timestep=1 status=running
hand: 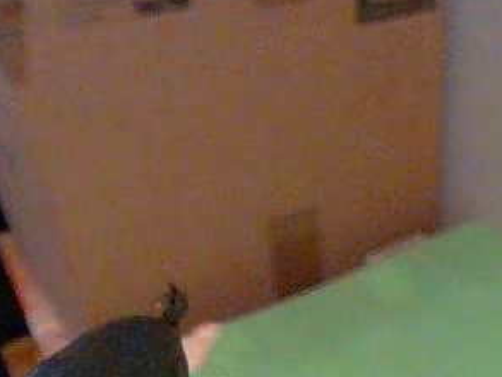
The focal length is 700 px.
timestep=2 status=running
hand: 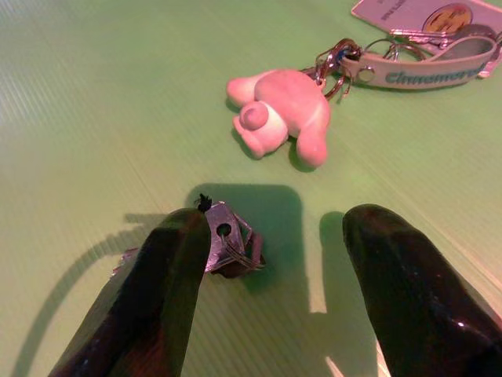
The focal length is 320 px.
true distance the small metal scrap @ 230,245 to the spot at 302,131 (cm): 5.0
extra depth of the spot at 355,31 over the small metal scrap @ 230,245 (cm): 5.1
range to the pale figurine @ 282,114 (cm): 12.1
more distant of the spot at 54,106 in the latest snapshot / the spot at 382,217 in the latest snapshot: spot at 54,106 in the latest snapshot
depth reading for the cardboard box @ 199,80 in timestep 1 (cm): 46.4
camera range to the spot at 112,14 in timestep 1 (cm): 42.7
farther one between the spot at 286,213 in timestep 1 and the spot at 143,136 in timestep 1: spot at 286,213 in timestep 1
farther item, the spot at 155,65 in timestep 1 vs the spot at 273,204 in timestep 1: spot at 273,204 in timestep 1
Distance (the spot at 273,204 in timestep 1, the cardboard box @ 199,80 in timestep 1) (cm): 11.1
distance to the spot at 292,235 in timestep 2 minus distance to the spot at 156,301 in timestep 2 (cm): 6.0
